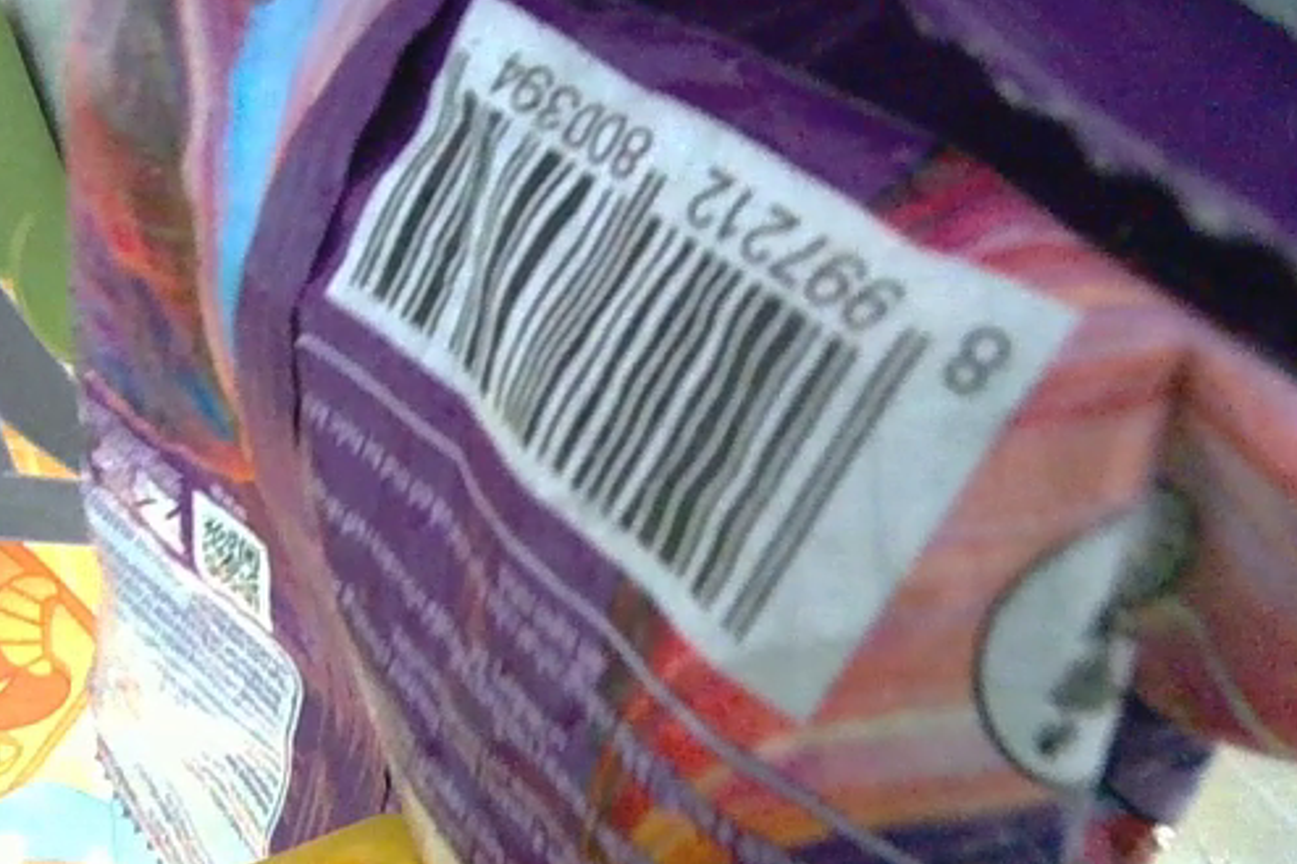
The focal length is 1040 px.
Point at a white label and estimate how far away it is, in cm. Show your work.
Position in the image: (746, 387)
Edge pixels: (573, 527), (776, 156)
Size in the image = √((776 - 573)² + (527 - 156)²) = 423 px
True size ≈ 2.2 cm
Distance from the camera = focal length × true size / size in the image = 1040 × 2.2 / 423 = 5.4 cm
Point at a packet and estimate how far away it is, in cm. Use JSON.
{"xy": [799, 550], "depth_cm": 5.0}
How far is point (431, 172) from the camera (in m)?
0.064
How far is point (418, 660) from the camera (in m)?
0.069
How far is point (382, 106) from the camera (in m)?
0.067
